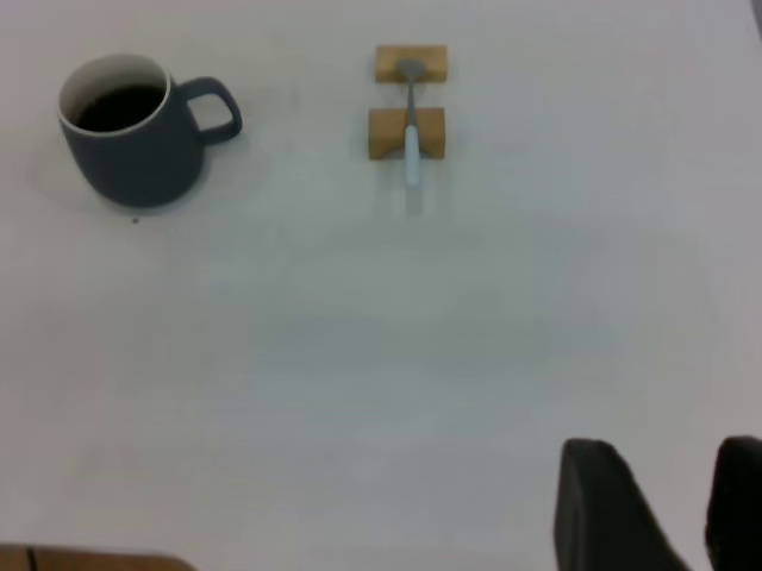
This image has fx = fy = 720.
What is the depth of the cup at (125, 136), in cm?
54.5
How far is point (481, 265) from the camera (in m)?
0.540
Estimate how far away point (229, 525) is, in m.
0.454
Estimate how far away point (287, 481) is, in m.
0.466
